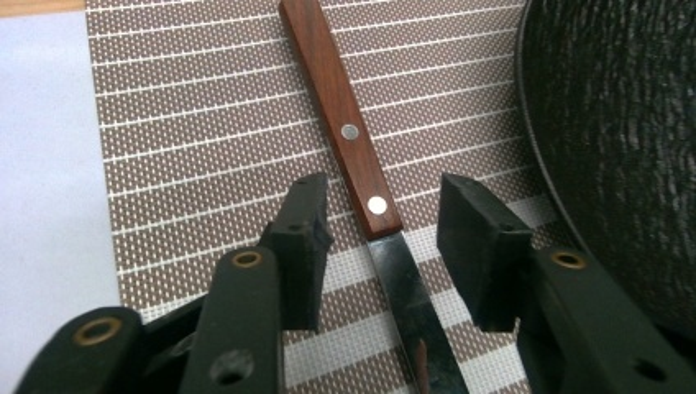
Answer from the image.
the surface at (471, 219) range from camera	3in
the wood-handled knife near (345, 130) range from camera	5in
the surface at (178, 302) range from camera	4in
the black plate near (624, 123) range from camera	6in
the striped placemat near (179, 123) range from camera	5in
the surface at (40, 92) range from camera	5in
